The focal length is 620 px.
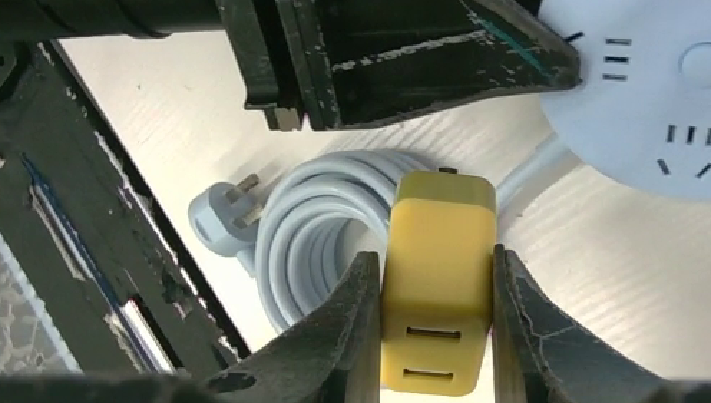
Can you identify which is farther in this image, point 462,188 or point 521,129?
point 521,129

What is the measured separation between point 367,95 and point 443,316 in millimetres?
85

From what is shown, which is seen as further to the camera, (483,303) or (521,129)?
(521,129)

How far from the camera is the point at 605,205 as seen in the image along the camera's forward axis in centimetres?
24.5

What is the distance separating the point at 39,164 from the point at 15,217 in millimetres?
43

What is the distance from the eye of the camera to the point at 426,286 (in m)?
0.139

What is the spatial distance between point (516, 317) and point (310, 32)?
0.348 ft

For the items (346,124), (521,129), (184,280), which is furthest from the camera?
(184,280)

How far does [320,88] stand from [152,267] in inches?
9.24

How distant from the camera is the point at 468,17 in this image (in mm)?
178

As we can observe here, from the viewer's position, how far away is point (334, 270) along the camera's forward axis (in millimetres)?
312

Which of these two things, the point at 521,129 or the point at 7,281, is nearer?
the point at 521,129

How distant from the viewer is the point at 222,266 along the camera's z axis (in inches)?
13.95

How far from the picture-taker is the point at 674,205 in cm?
23.1

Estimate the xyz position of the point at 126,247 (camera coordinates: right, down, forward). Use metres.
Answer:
(-0.133, 0.027, 0.389)

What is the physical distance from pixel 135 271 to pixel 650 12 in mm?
319

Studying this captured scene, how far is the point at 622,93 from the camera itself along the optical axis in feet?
0.647

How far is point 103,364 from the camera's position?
0.409 m

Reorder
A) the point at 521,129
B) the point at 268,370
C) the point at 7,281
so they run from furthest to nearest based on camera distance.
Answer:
the point at 7,281, the point at 521,129, the point at 268,370

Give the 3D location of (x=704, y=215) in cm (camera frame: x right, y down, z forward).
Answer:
(13.6, 0.6, 22.5)

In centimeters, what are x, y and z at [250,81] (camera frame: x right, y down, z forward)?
(-3.0, -3.5, 18.8)

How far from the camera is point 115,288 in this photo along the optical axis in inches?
15.68

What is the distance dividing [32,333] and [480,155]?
0.335 meters
